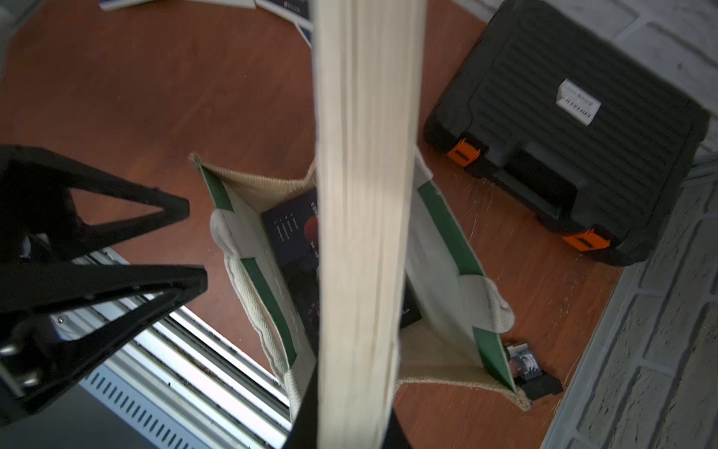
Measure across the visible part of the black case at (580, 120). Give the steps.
True span ≈ 27.7 cm
Edge pixels: (525, 206), (624, 52)
Span in pixels = √((624 − 525)² + (206 − 52)²) = 183 px
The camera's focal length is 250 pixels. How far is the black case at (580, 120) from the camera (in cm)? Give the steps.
Distance from the camera = focal length × true span ÷ span in pixels = 250 × 27.7 ÷ 183 = 37.8 cm
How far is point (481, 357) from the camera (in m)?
0.201
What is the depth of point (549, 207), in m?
0.380
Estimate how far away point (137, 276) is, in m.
0.124
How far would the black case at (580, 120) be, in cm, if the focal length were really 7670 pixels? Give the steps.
Distance from the camera = focal length × true span ÷ span in pixels = 7670 × 27.7 ÷ 183 = 1161.0 cm
